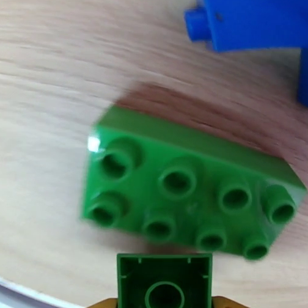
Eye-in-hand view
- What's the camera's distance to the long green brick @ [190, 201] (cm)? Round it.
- 7 cm
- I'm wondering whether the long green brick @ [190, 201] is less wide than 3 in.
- yes
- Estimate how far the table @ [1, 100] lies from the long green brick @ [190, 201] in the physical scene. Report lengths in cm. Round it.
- 7 cm
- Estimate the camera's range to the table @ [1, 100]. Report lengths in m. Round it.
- 0.07 m
